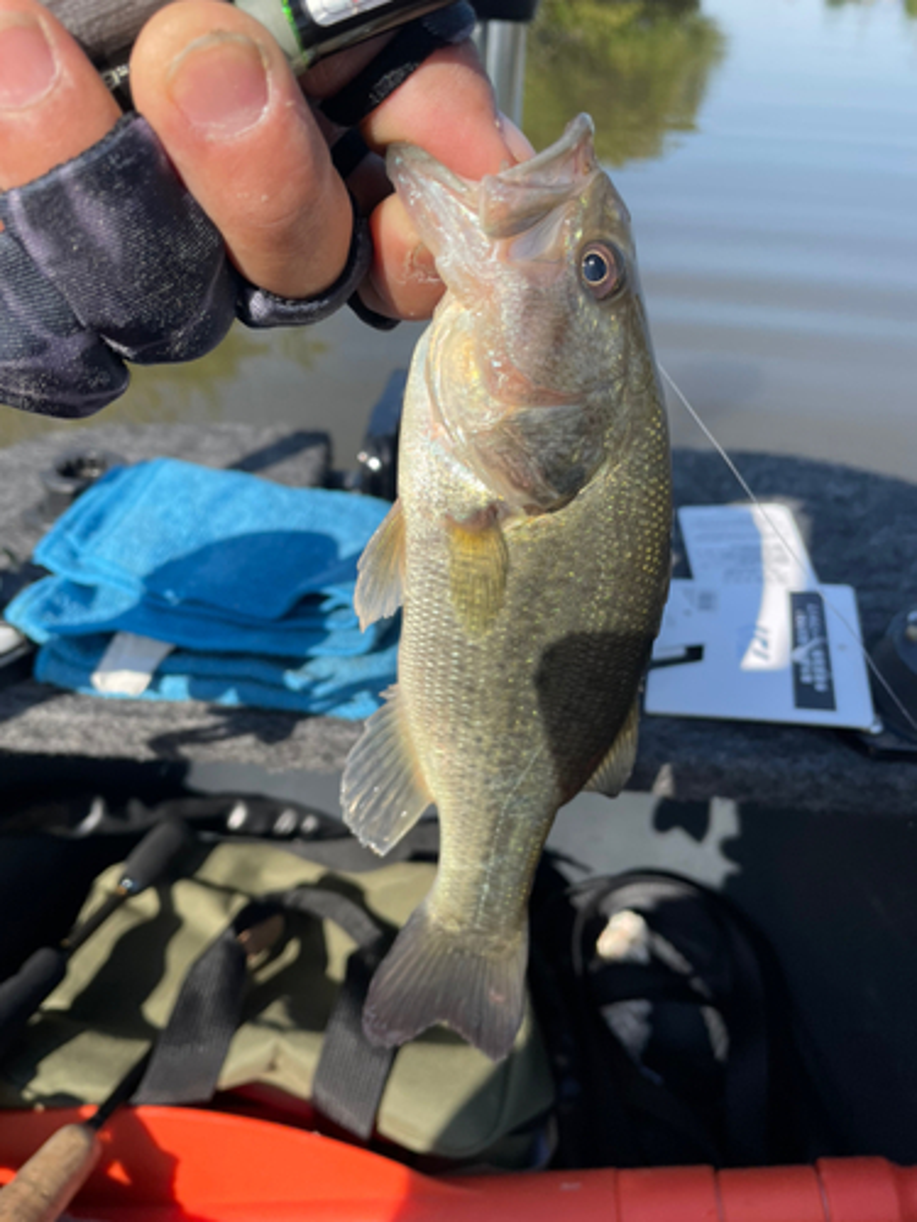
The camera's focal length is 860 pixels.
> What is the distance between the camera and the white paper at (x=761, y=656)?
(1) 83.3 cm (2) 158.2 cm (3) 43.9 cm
3
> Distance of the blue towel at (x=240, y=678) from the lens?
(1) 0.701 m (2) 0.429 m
2
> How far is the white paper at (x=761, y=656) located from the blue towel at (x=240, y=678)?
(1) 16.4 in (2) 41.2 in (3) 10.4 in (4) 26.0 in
3
